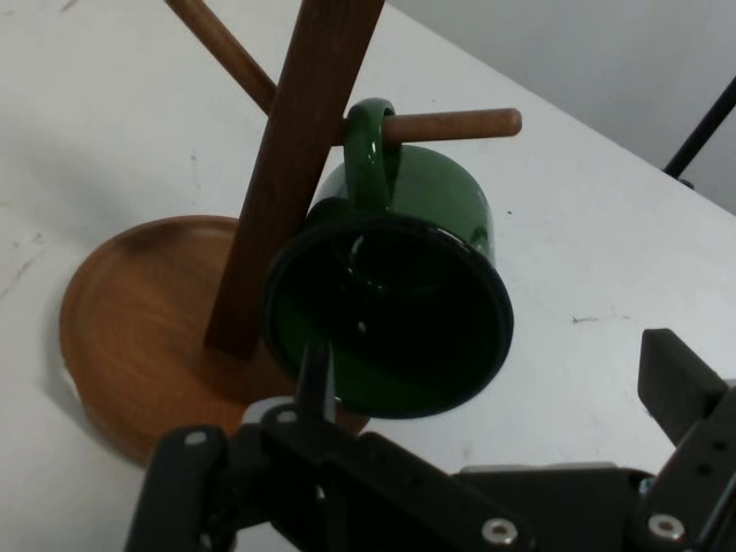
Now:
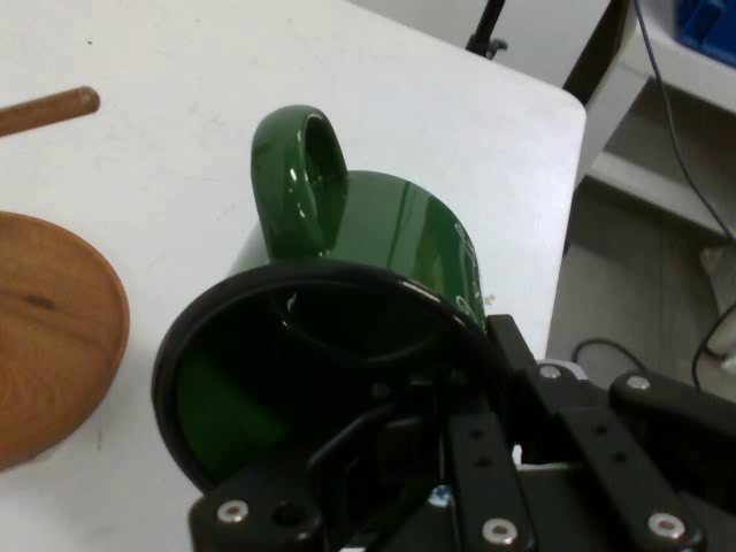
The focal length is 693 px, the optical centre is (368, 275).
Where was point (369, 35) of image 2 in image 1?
[582, 143]
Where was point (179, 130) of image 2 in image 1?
hidden
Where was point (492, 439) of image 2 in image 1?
on the gripper
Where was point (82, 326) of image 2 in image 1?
hidden
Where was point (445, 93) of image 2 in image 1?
[656, 212]
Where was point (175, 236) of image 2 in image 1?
hidden
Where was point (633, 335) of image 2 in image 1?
out of view
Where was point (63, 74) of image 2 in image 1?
hidden
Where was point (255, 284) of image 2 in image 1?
moved
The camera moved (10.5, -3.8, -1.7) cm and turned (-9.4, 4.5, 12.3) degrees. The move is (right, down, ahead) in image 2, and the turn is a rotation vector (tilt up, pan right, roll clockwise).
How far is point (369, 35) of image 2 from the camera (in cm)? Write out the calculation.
Match in image 1: (582, 143)
Lens distortion: small
Without the rotation = (582, 143) rotated by (9.4, -4.5, -12.3) degrees = (487, -14)
Disparity in x = 487 - 369 = 118 px
Pixels from centre = 487 - 368 = 119 px
Depth = (focal length × move right - pixels from centre × move ahead) / disparity = (693 × 10.5 - 119 × (-1.7)) / 118 = (7276.5 - (-202.3)) / 118 = 7478.8 / 118 = 63.4 cm
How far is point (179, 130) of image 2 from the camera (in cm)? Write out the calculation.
Match in image 1: hidden, so can't triangulate
Depth ≈ 49.1 cm
